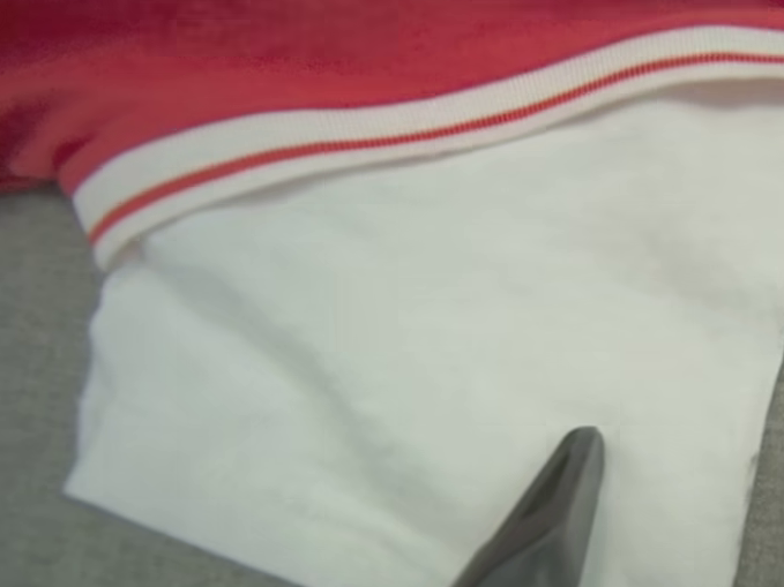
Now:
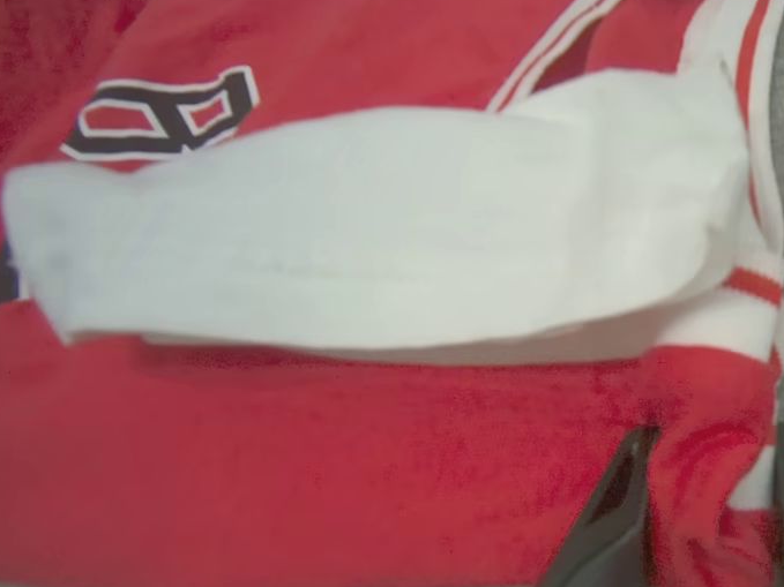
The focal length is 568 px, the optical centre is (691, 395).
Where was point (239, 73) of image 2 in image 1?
out of view
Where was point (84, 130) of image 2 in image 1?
out of view
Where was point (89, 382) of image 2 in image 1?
out of view
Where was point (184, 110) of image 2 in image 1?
out of view
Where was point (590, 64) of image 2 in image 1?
out of view
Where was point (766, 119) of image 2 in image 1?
out of view
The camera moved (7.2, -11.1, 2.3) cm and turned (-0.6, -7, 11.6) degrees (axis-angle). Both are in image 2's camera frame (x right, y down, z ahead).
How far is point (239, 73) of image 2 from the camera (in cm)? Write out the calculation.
Same point in image 1: out of view, so can't triangulate
Depth by eye ≈ 14.7 cm
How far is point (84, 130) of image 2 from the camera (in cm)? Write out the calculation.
Same point in image 1: out of view, so can't triangulate
Depth by eye ≈ 14.2 cm
